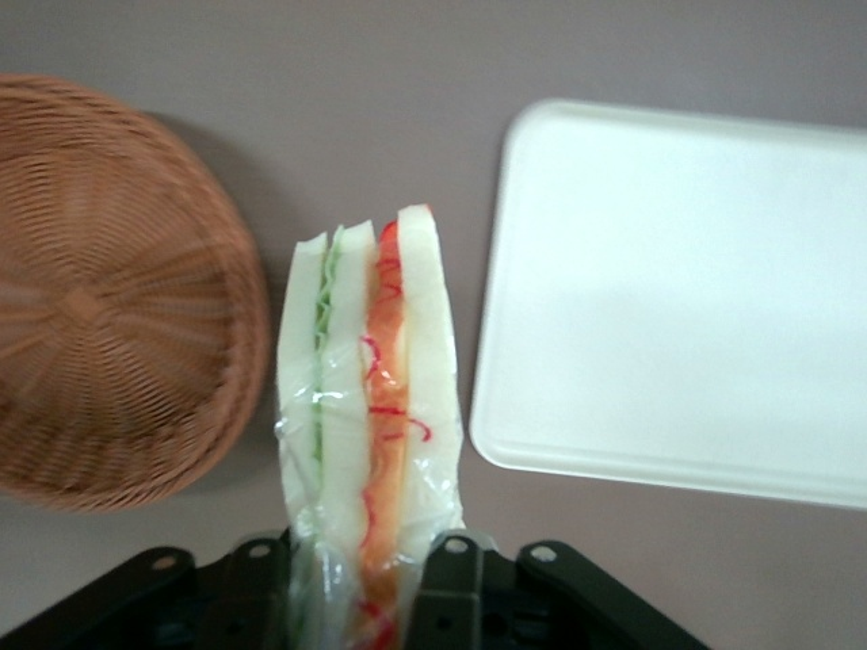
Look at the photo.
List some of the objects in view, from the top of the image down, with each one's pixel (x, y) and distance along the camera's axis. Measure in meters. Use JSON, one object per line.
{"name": "white plastic tray", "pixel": [673, 299], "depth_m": 0.377}
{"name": "brown wicker basket", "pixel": [134, 331], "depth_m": 0.392}

